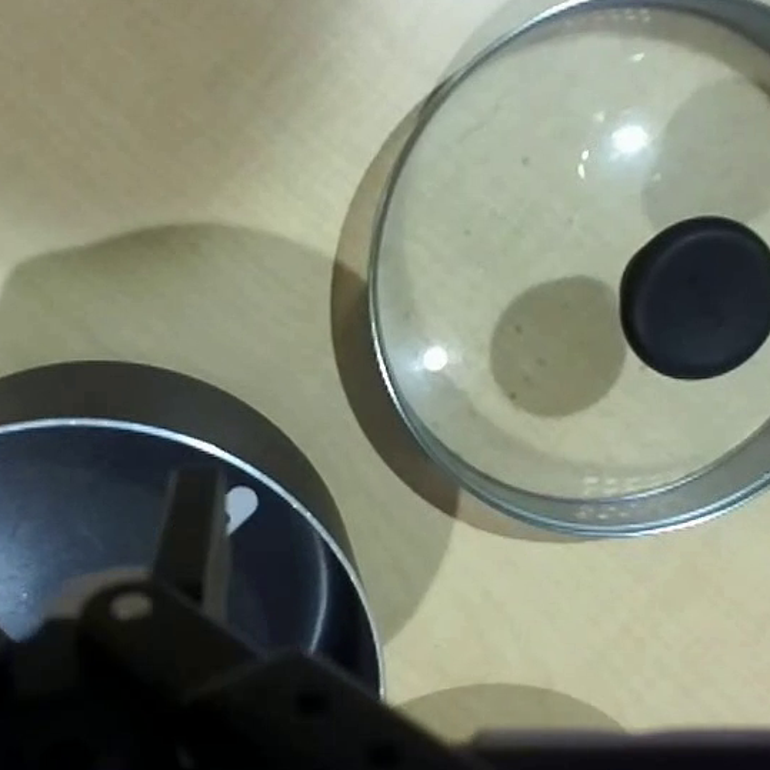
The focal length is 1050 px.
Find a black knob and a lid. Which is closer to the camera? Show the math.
Black knob: at (702, 297), depth ≈ 35.0 cm
Lid: at (615, 210), depth ≈ 41.8 cm
Compare the depths: 35.0 < 41.8
Answer: black knob
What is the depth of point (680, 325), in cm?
35.2
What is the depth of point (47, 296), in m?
0.406
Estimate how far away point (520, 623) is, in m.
0.459
